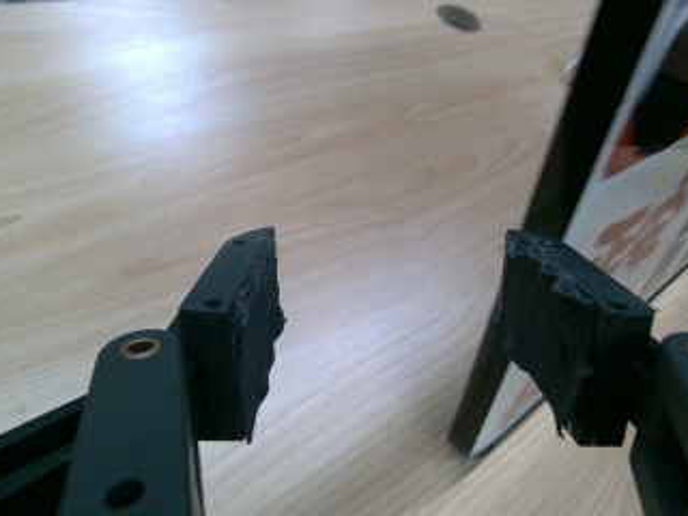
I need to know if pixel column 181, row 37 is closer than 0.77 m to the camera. Yes
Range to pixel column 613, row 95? 0.117 m
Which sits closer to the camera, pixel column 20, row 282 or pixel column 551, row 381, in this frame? Pixel column 551, row 381
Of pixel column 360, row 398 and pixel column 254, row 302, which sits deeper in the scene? Pixel column 360, row 398
